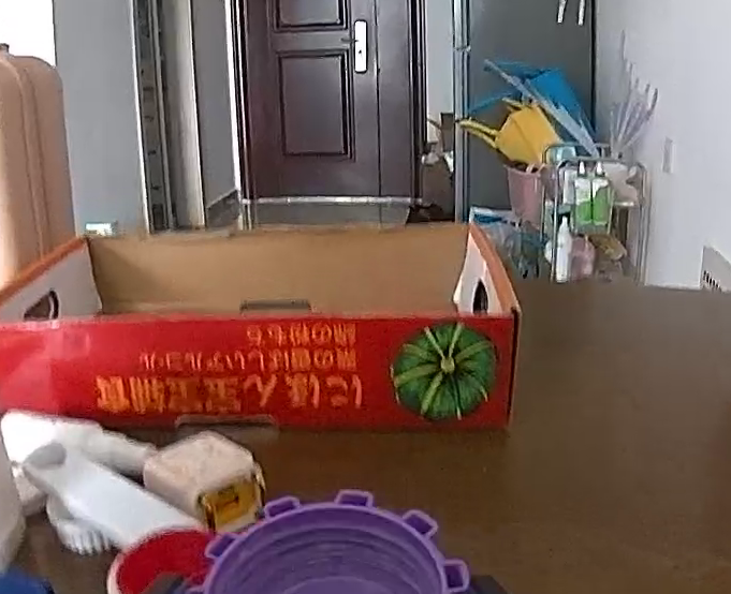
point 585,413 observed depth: 47.2 cm
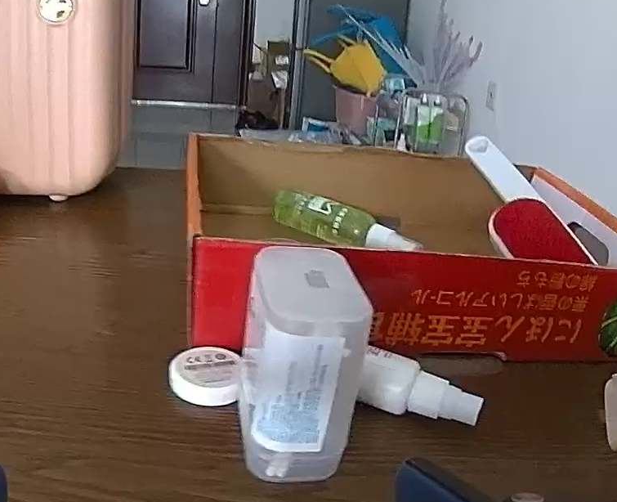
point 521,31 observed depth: 169.6 cm
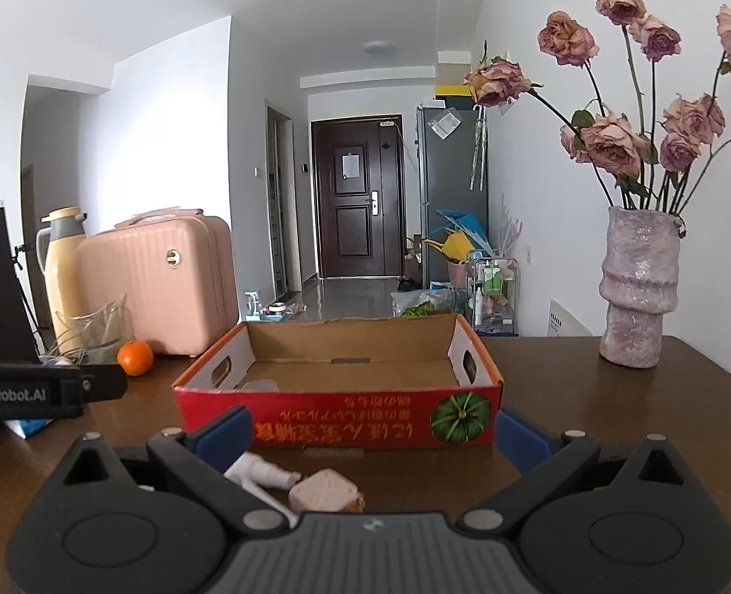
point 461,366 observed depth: 48.5 cm
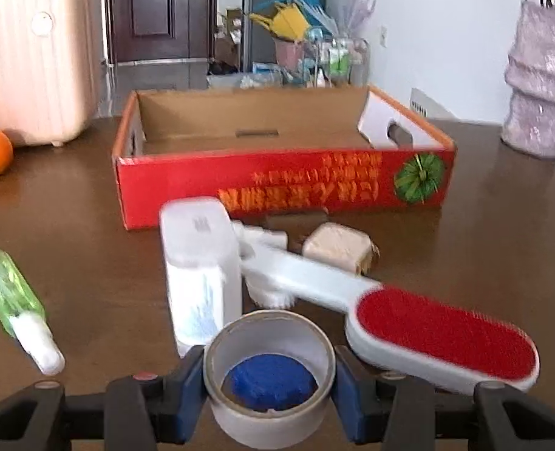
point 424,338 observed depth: 26.1 cm
